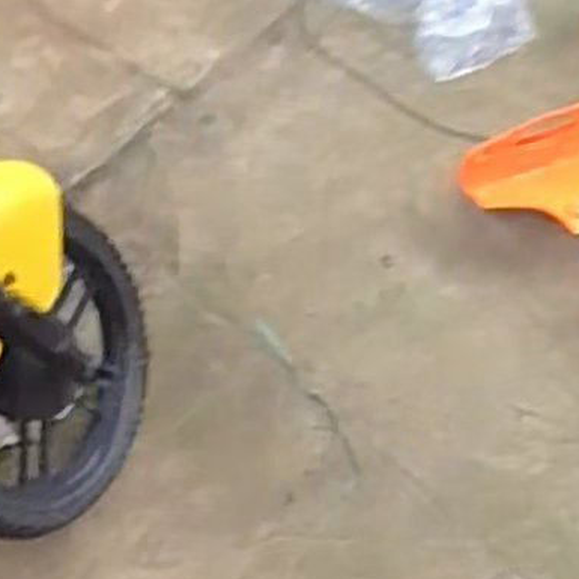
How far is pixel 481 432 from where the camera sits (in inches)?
48.47

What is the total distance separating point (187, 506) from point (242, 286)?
349mm

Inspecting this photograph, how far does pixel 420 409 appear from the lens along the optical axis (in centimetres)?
124.9

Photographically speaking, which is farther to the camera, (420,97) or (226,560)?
(420,97)

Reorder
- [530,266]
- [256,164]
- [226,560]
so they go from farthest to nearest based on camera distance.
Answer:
1. [256,164]
2. [530,266]
3. [226,560]

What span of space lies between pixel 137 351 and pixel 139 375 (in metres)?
0.039

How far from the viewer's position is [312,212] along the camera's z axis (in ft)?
4.662

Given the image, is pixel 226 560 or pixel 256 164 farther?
pixel 256 164

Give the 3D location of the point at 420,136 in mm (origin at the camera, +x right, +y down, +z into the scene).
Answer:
(209, -243, 1467)

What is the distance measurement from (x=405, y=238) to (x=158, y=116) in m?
0.454

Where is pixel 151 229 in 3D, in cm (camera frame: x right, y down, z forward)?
(-21.1, -9.1, 142.5)

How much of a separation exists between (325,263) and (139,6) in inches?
23.22

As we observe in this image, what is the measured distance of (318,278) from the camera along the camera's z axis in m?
1.377

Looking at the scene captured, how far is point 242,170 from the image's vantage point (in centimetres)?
144.7

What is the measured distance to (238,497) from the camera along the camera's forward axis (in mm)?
1199

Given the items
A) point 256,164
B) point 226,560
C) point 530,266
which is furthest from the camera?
point 256,164

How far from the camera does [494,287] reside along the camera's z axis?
1319 mm

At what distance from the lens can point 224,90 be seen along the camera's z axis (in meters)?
1.527

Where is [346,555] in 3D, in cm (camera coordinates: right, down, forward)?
(7.5, 35.0, 116.9)

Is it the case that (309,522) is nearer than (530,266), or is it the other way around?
(309,522)

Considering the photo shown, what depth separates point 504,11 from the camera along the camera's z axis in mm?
1560

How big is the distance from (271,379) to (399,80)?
1.905 ft

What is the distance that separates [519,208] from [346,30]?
467 mm
